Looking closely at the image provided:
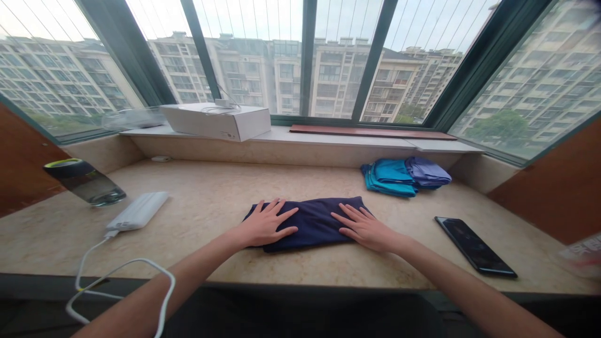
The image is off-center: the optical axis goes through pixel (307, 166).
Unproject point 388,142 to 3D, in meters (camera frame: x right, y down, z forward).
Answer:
(0.359, -0.141, 0.662)

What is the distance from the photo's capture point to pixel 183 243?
352mm

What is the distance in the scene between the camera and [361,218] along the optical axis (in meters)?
0.406

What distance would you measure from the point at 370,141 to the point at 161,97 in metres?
1.070

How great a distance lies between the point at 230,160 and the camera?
28.86 inches

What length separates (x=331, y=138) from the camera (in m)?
0.683

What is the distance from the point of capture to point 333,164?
0.717 metres

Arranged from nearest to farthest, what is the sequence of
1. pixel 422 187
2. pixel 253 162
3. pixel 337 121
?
pixel 422 187
pixel 253 162
pixel 337 121

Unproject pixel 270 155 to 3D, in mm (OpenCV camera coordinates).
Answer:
(-176, -68, 693)

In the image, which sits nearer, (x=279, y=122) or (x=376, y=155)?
(x=376, y=155)

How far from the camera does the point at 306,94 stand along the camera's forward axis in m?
0.737

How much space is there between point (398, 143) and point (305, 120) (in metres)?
0.478

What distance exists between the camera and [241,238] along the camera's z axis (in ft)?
0.949

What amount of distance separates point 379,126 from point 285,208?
79.7 centimetres

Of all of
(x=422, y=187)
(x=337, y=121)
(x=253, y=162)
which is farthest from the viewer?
(x=337, y=121)

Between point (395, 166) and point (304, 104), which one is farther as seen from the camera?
point (304, 104)

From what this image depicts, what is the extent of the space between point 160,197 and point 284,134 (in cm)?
52.9

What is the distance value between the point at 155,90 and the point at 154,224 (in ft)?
2.747

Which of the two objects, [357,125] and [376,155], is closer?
[376,155]

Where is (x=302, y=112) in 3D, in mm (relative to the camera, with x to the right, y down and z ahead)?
(-29, -391, 822)

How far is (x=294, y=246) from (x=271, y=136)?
0.551 metres

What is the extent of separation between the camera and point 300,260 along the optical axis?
1.068ft

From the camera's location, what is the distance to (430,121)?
0.858 metres
